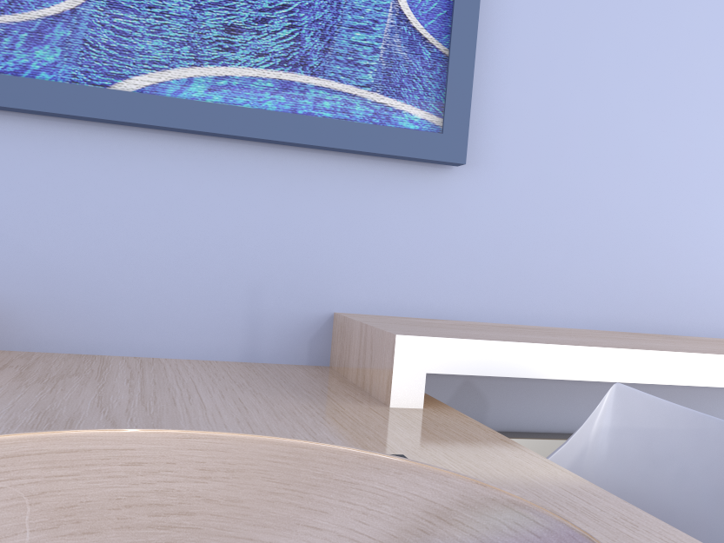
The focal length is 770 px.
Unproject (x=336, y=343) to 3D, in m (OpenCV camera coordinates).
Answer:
(-0.05, 0.16, 1.68)

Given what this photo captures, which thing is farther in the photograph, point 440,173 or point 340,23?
point 440,173

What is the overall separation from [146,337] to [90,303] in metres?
0.13

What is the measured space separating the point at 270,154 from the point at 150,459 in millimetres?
1150

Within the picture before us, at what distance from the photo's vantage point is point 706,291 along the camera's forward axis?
1974 mm

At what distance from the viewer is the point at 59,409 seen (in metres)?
1.05

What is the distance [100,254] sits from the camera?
1.59 m

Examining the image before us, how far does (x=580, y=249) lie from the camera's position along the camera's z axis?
188 centimetres

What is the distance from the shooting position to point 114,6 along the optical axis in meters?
1.52

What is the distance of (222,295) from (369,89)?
55 centimetres

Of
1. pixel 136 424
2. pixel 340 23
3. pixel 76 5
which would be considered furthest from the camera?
pixel 340 23

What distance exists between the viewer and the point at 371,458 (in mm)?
609

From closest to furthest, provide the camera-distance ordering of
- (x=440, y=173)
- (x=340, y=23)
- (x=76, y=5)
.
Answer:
(x=76, y=5), (x=340, y=23), (x=440, y=173)

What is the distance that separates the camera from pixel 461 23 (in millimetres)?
1704

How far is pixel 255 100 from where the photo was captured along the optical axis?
1596 millimetres

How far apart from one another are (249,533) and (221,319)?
114 cm

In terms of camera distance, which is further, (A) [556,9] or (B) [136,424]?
(A) [556,9]

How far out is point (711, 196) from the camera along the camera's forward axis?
1970 mm

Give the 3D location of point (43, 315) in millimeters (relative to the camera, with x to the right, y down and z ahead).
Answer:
(-649, 90, 1565)

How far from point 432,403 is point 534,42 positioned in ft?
3.12

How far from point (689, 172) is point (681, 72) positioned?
25cm

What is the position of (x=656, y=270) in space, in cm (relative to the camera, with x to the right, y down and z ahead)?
(74, 0, 193)

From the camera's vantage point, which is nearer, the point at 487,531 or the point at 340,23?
the point at 487,531
